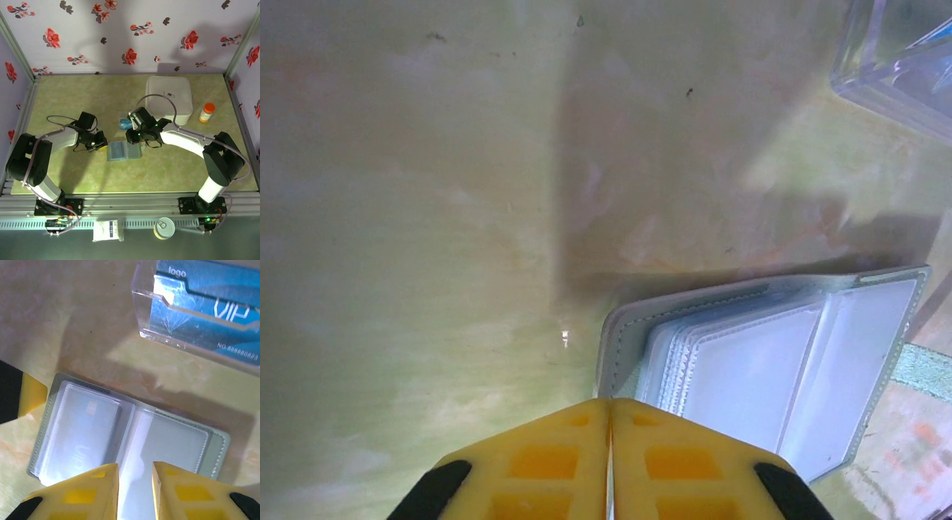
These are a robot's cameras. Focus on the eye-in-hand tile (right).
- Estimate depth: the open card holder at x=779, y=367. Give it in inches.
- The open card holder at x=779, y=367 sits about 4.9 in away.
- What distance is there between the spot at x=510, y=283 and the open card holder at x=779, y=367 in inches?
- 3.4 in or so.
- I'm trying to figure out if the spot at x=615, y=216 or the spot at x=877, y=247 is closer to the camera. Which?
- The spot at x=615, y=216.
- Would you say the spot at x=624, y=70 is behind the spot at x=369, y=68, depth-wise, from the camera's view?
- Yes
